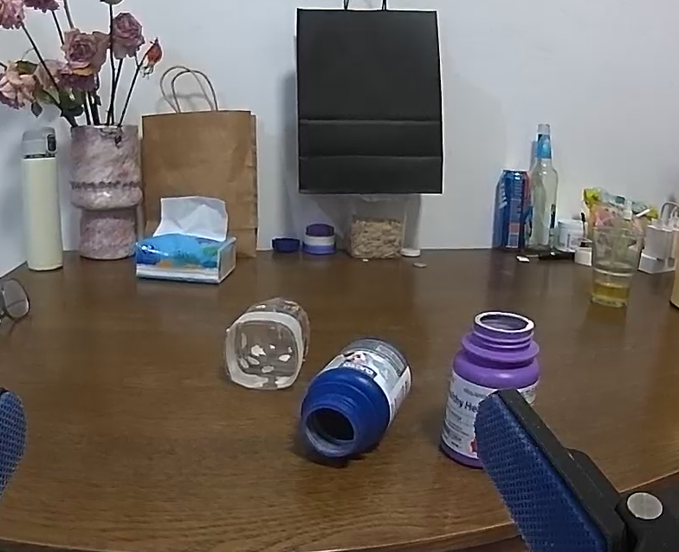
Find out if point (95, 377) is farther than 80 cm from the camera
No.

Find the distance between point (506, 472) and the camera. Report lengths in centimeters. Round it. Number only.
10

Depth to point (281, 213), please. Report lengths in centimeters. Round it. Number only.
104

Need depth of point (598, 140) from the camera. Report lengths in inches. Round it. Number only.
44

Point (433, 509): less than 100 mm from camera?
No.

